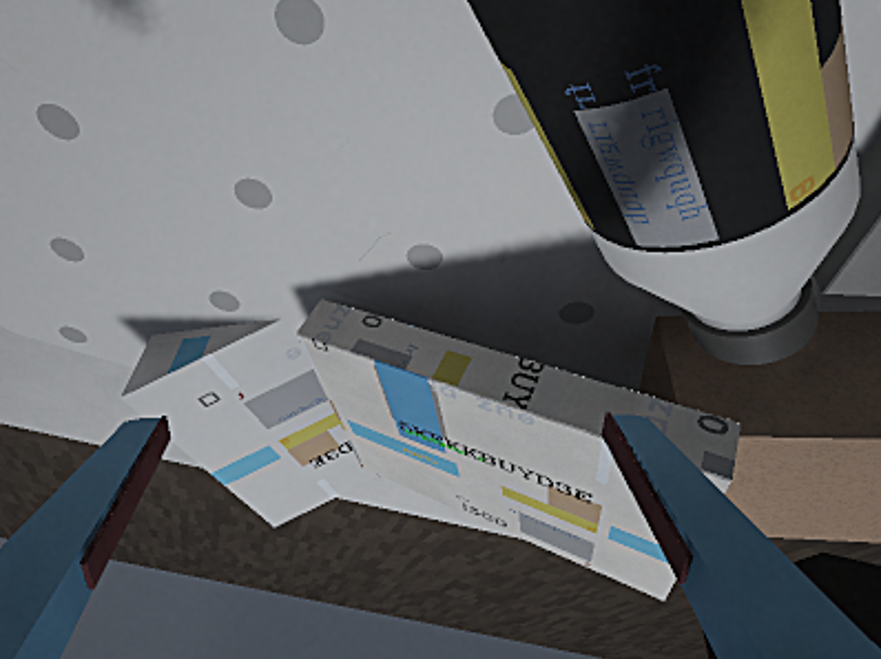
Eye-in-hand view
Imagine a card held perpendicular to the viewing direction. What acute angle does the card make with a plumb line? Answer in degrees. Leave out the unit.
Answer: 38
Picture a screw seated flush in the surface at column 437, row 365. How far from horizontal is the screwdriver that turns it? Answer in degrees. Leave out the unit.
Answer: 0
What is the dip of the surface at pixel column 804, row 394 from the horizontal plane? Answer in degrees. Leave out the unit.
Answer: 90
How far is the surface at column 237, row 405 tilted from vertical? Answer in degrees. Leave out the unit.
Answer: 64
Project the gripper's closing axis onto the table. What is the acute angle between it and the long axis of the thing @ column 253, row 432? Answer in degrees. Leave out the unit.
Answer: 72
